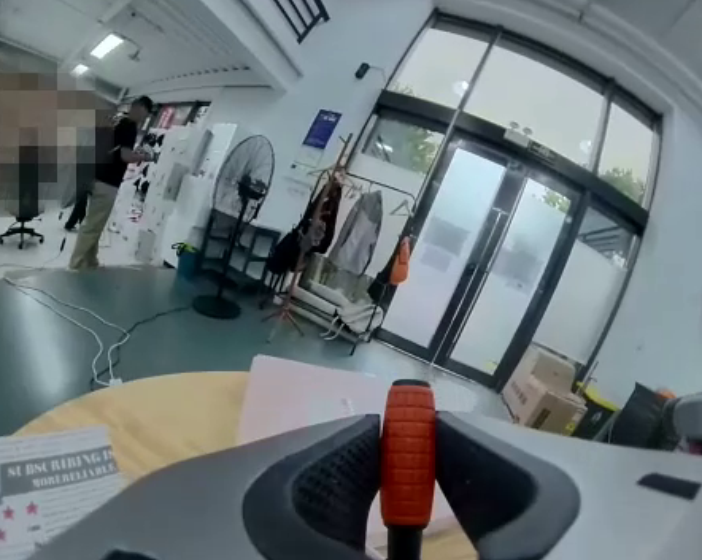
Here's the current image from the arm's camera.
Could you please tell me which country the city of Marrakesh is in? Morocco
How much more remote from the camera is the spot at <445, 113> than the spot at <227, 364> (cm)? Roughly 80 centimeters
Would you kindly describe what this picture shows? A gripper holds an orange-handled tool above a table with papers, in a bright room with glass doors, a coat rack, cardboard boxes and a person standing in the background.
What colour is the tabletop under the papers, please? Light wood brown
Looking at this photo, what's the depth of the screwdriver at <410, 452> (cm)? Roughly 7 centimeters
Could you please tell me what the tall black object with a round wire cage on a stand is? A pedestal fan
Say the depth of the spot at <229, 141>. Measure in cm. Roughly 231 centimeters
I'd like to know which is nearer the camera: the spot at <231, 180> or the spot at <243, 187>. The spot at <243, 187>
